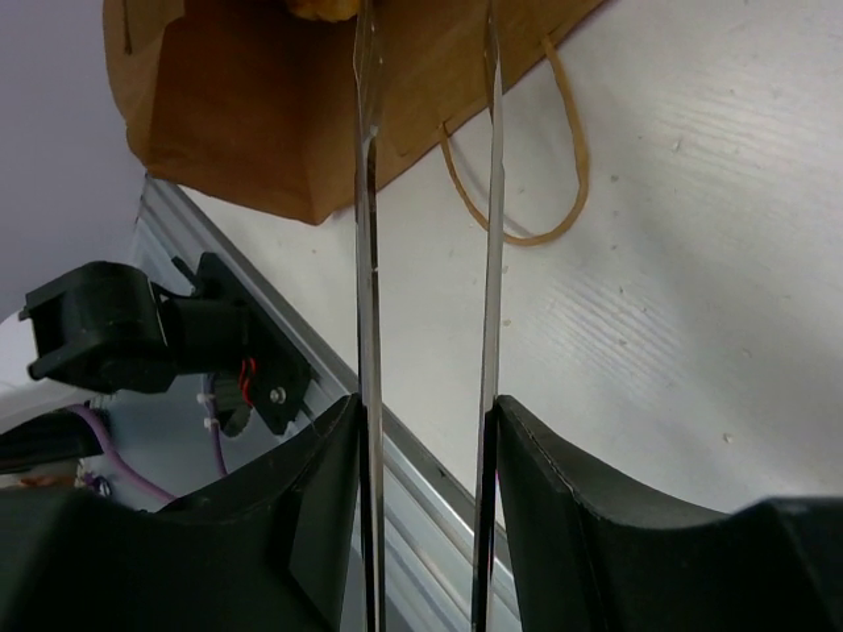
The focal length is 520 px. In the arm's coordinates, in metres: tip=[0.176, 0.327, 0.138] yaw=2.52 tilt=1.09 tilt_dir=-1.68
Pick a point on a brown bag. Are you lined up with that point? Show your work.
Brown bag: pixel (232, 91)
Where the gripper would land if lowered straight down: (614, 363)
Gap right in the image ≈ -0.207 m
Gap up in the image ≈ 0.165 m
Image right, in the arm's axes = (cos(yaw), sin(yaw)) = (cos(2.52), sin(2.52)) = (-0.813, 0.582)
Image up, in the arm's axes = (-sin(yaw), cos(yaw)) = (-0.582, -0.813)
Move = gap right × image right + gap up × image up = -0.207 × (-0.813, 0.582) + 0.165 × (-0.582, -0.813) = (0.072, -0.255) m
Target = tip + move = (0.176, 0.327) + (0.072, -0.255) = (0.248, 0.072) m
Distance to move = √(0.072² + (-0.255)²) = 0.265 m
Lined up (within 0.02 m)? 0.265 ≥ 0.02, so no
